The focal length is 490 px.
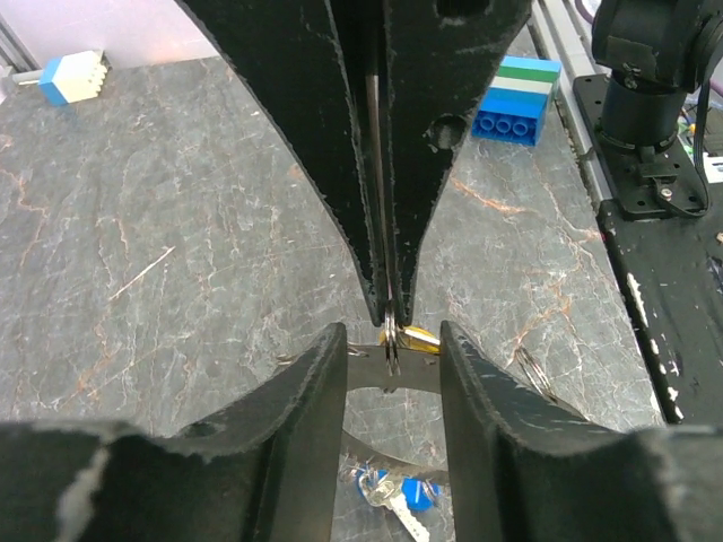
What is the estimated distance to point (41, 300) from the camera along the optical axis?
44.3cm

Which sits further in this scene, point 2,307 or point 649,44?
point 2,307

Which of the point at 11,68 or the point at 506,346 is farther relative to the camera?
the point at 11,68

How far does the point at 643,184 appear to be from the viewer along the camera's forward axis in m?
0.39

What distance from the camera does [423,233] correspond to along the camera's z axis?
122 mm

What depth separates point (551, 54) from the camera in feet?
1.77

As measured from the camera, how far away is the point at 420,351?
0.16 m

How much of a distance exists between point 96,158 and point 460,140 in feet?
1.88

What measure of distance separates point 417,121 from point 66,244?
0.49 m

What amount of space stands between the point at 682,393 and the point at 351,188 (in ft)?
0.94

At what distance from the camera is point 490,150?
0.46m

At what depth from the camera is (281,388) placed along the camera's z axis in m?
0.10

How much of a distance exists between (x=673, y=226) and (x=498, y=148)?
0.553 feet

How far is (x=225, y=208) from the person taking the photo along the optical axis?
1.556 ft

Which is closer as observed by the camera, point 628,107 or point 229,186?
point 628,107

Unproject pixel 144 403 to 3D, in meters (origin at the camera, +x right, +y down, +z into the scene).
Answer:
(-0.154, 0.095, 0.360)

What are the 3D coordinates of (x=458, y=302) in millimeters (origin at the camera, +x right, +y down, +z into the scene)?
(73, 23, 362)

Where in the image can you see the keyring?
(389, 340)
